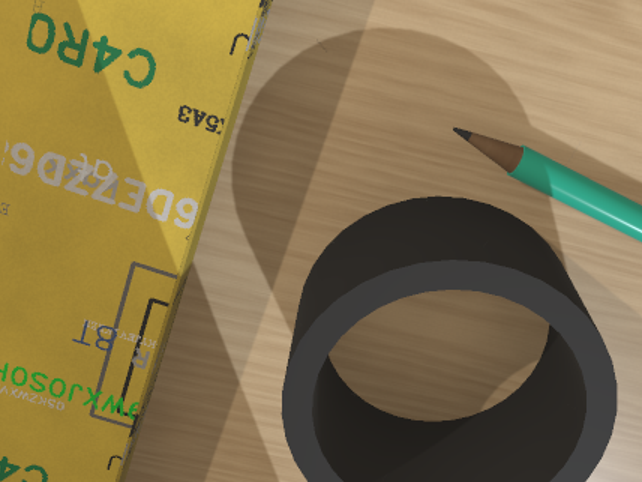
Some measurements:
Determine the distance from the pen @ [623, 213] to the spot at pixel [51, 326].
I get 17.6cm.
Determine the distance from the spot at pixel [485, 383] to the book @ [53, 168].
I get 15.6cm.
Determine the distance from the spot at pixel [95, 439] to the spot at pixel [60, 152].
I get 9.6cm.
Determine the distance from the spot at pixel [440, 425] to the spot at pixel [45, 329].
I get 13.4cm.
What depth does the camera see the book @ [53, 168] at?
The book @ [53, 168] sits about 22.0cm away.
